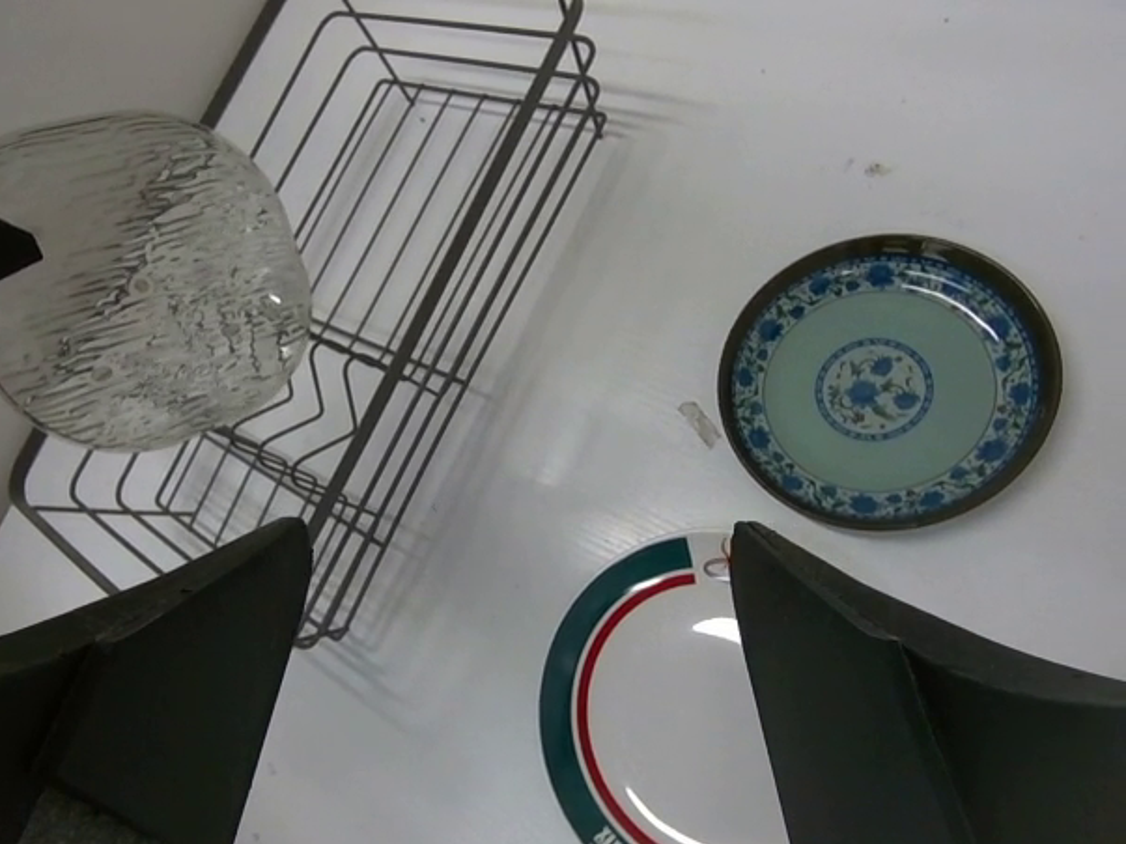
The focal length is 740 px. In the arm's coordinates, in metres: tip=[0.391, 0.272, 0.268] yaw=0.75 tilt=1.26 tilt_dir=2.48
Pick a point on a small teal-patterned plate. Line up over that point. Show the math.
Small teal-patterned plate: at (887, 383)
Where the gripper would land: (751, 640)
Gap right in the image ~ 0.079 m
Gap up in the image ~ 0.120 m
Image right, in the arm's axes = (cos(yaw), sin(yaw)) = (cos(0.75), sin(0.75)) = (0.732, 0.682)
Image up, in the arm's axes = (-sin(yaw), cos(yaw)) = (-0.682, 0.732)
Move = gap right * image right + gap up * image up = 0.079 * (0.732, 0.682) + 0.120 * (-0.682, 0.732) = (-0.024, 0.142) m
Target = tip + move = (0.391, 0.272) + (-0.024, 0.142) = (0.367, 0.414) m
Length of the move = sqrt((-0.024)**2 + 0.142**2) = 0.144 m
Lined up already (within 0.02 m)? 0.144 >= 0.02, so no
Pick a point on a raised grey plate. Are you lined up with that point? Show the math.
Raised grey plate: at (127, 281)
Where the gripper would land: (751, 640)
Gap right in the image ~ -0.229 m
Gap up in the image ~ 0.149 m
Image right, in the arm's axes = (cos(yaw), sin(yaw)) = (cos(0.75), sin(0.75)) = (0.732, 0.682)
Image up, in the arm's axes = (-sin(yaw), cos(yaw)) = (-0.682, 0.732)
Move = gap right * image right + gap up * image up = -0.229 * (0.732, 0.682) + 0.149 * (-0.682, 0.732) = (-0.269, -0.047) m
Target = tip + move = (0.391, 0.272) + (-0.269, -0.047) = (0.122, 0.225) m
Length of the move = sqrt((-0.269)**2 + (-0.047)**2) = 0.273 m
Lined up (within 0.02 m)? 0.273 >= 0.02, so no
